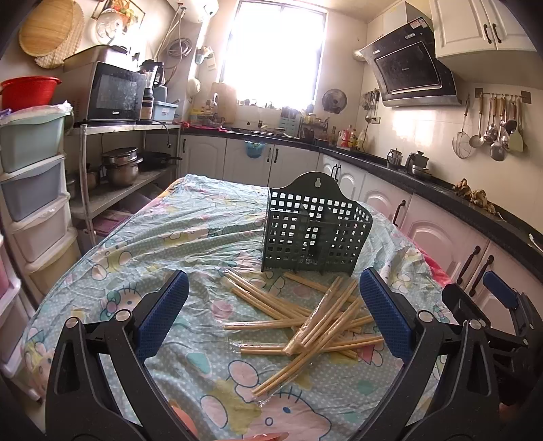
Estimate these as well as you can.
How far is the surface at (x=166, y=292) from me, looking through this camera?
Answer: ~8.2 cm.
Which of the surface at (x=314, y=286) and the surface at (x=172, y=237) is at the greater distance from the camera?
Answer: The surface at (x=172, y=237).
Could you work out the distance between the surface at (x=340, y=262) and the surface at (x=238, y=135)?
Answer: ~156.2 cm.
From the camera's point of view, is the surface at (x=313, y=243) more than 14 cm away?
Answer: Yes.
